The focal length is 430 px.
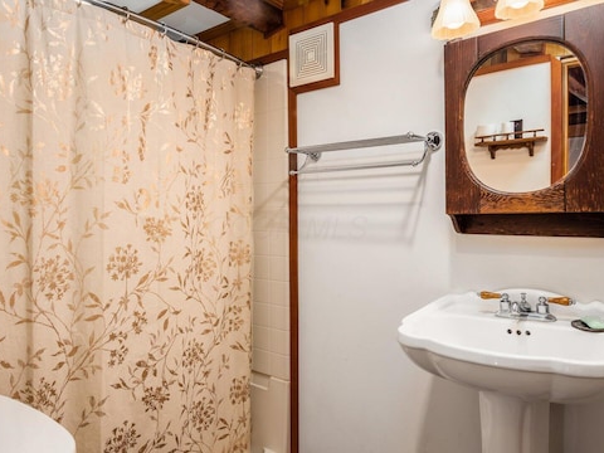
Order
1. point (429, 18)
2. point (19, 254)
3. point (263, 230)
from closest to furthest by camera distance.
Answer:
point (19, 254)
point (429, 18)
point (263, 230)

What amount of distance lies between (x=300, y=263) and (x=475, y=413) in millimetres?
889

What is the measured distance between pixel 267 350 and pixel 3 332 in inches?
44.6

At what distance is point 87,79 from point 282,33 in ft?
3.19

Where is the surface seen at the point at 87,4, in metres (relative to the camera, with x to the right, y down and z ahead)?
(-0.72, -0.74, 1.40)

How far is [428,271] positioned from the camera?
1.59 metres

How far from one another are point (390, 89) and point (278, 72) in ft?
1.94

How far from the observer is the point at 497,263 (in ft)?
4.80

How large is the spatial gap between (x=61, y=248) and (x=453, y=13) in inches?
56.7

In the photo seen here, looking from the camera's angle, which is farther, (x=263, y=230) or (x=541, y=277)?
(x=263, y=230)

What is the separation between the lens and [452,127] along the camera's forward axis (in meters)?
1.46

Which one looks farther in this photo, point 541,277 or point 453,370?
point 541,277

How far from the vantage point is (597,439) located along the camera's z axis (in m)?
1.31

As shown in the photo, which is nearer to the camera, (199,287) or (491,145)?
(491,145)

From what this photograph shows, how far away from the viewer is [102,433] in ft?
4.69

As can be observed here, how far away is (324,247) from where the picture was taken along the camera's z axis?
1.86 metres

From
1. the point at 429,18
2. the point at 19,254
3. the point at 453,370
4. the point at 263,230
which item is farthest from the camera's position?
the point at 263,230

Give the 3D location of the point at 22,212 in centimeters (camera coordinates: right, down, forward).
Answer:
(-84, -4, 124)

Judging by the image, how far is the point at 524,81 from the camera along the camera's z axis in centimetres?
138

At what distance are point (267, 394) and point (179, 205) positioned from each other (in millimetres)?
1014

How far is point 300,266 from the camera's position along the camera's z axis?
1.94 metres

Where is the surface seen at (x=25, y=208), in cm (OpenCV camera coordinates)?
(-83, -5, 125)

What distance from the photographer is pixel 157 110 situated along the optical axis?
160 cm
